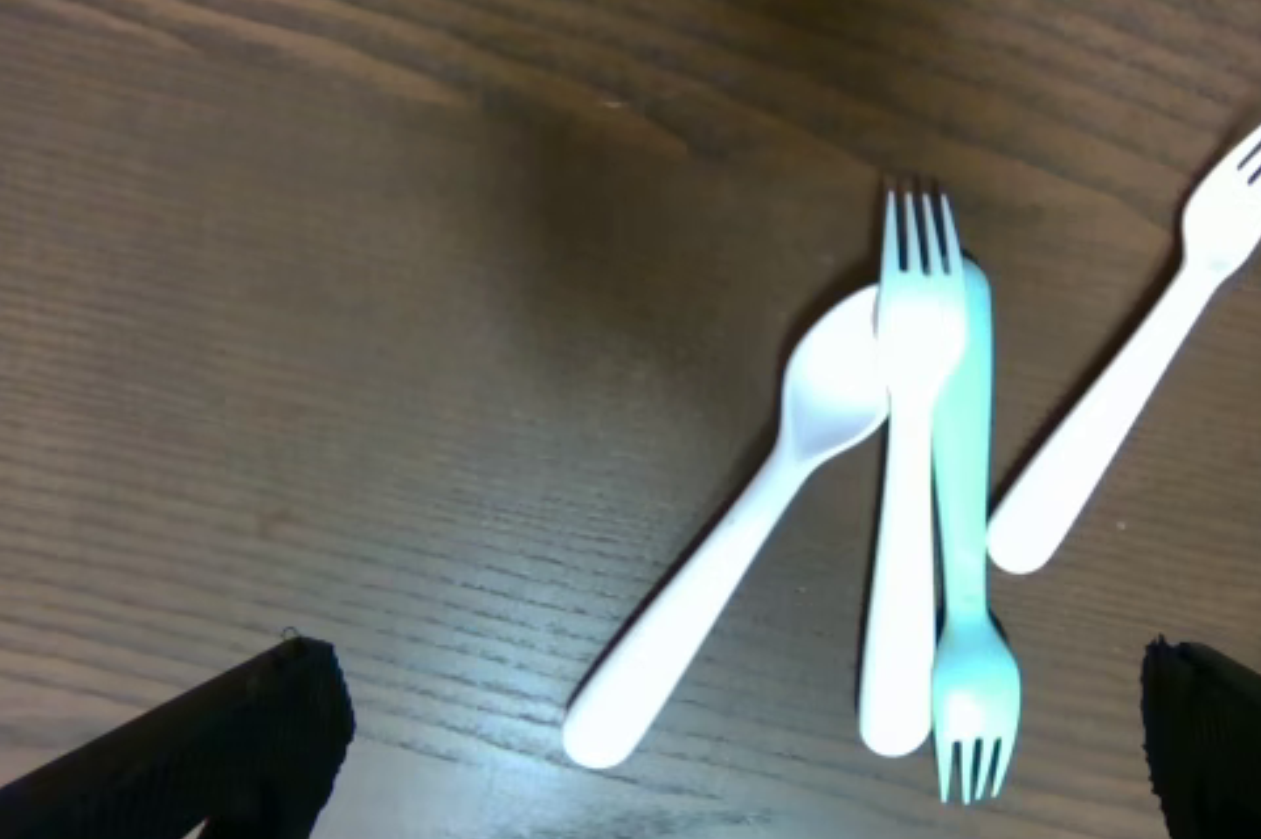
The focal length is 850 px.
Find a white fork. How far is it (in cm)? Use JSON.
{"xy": [1243, 190], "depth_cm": 25.4}
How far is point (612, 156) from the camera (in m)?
0.238
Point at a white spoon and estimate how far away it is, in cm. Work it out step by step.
Location: (829, 386)
Edges: (598, 766), (874, 329)
Size in pixels = √((874 - 598)² + (766 - 329)²) = 517 px
Physical size ≈ 14.4 cm
Depth = focal length · physical size / size in pixels = 850 · 14.4 / 517 = 23.7 cm
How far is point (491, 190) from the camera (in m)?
0.235
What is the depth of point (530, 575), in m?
0.239
